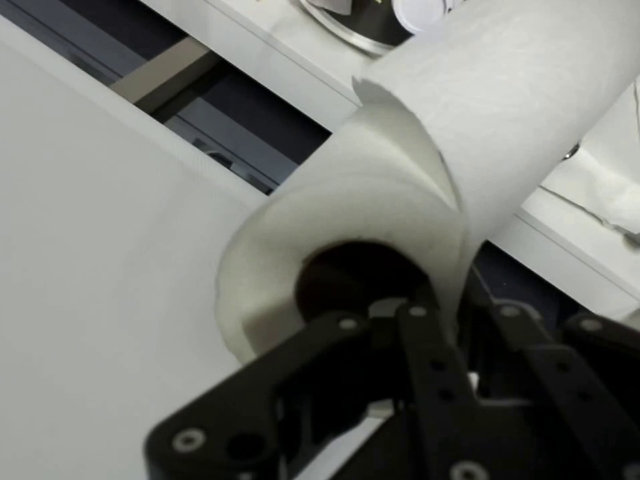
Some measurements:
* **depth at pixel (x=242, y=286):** 14.9cm.
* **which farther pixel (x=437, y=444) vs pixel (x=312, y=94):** Pixel (x=312, y=94).
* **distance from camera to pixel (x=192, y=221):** 68.1cm.
